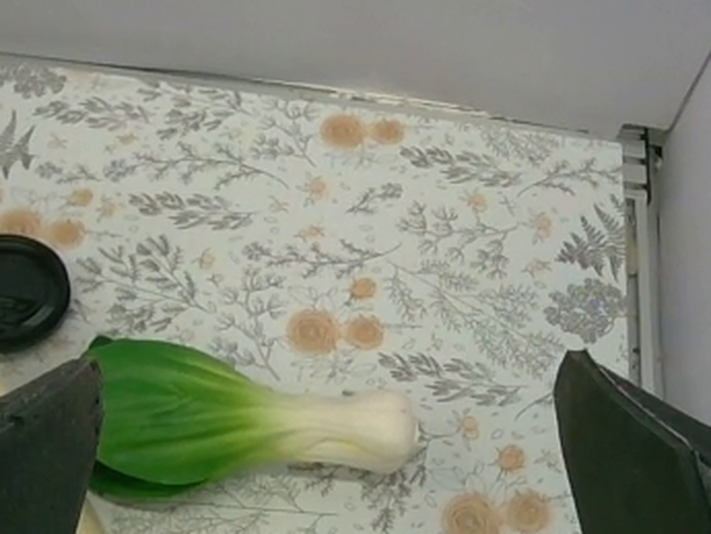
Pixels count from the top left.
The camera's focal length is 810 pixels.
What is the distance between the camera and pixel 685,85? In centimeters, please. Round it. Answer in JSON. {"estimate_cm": 71}
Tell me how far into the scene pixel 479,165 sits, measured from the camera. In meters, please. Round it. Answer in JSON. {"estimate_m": 0.72}
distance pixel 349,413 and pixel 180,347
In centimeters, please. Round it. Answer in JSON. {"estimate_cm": 13}
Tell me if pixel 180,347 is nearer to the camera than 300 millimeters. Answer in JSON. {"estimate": false}
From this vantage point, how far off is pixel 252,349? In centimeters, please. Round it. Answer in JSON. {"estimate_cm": 62}
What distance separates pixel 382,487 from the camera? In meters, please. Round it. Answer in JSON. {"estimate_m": 0.57}
